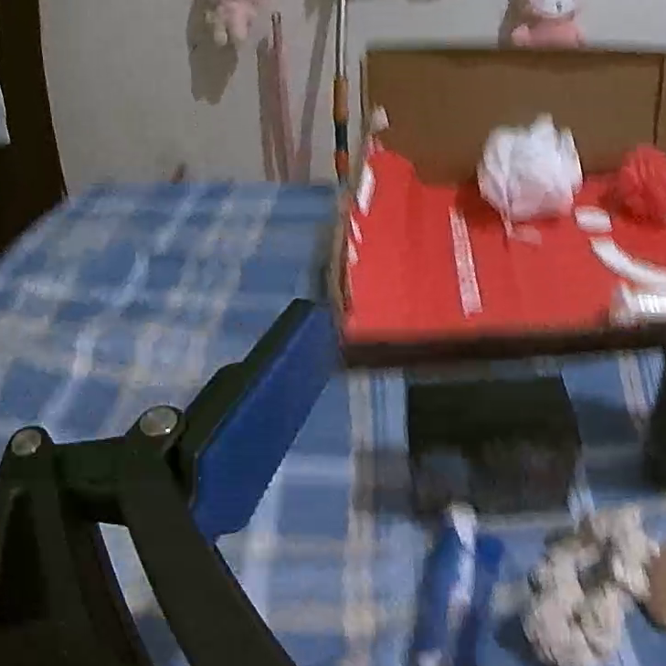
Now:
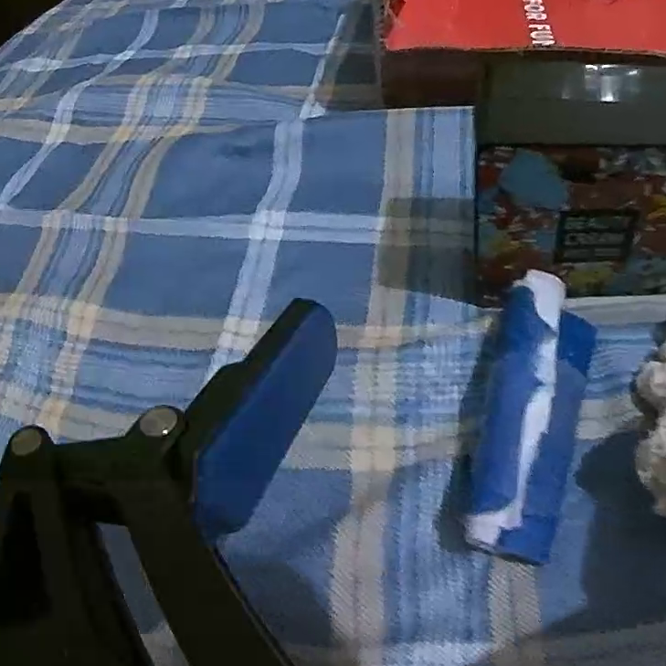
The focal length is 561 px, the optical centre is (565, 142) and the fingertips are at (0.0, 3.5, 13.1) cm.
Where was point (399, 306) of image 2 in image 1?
[370, 525]
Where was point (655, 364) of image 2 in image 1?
[542, 563]
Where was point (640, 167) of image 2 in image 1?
[517, 452]
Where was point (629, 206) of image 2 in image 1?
[514, 470]
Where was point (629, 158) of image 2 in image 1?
[507, 447]
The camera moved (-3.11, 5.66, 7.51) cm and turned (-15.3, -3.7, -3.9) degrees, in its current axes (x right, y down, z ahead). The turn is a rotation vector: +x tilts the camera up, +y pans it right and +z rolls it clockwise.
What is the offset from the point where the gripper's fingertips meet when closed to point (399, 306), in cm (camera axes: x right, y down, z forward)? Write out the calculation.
In image 1: (370, 525)
Lens distortion: too large to triangulate
Depth by eye ≈ 16.2 cm
Right of the camera ≈ -5.1 cm
Down from the camera ≈ 5.0 cm
From the fingertips = (right, down, depth) - fingertips = (-5.1, 5.0, 16.2) - (0.0, 3.5, 13.1) = (-5.1, 1.5, 3.1) cm
Between the fingers? no
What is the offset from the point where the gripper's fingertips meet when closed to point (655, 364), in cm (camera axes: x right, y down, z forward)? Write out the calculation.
In image 1: (542, 563)
Lens distortion: too large to triangulate
Depth by eye ≈ 14.8 cm
Right of the camera ≈ 2.5 cm
Down from the camera ≈ 6.2 cm
From the fingertips = (right, down, depth) - fingertips = (2.5, 6.2, 14.8) - (0.0, 3.5, 13.1) = (2.5, 2.7, 1.7) cm
Between the fingers? no
